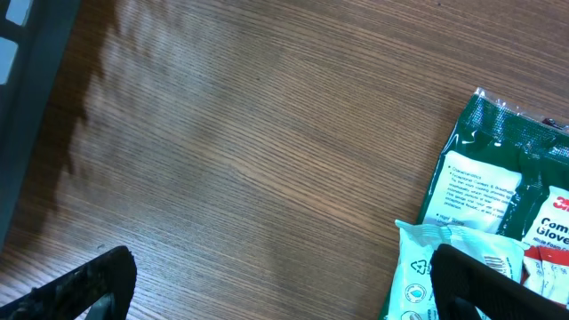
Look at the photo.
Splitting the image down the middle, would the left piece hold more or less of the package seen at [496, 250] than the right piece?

less

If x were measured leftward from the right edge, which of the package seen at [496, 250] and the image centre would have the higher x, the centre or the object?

the centre

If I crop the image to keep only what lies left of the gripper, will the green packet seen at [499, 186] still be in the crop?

no

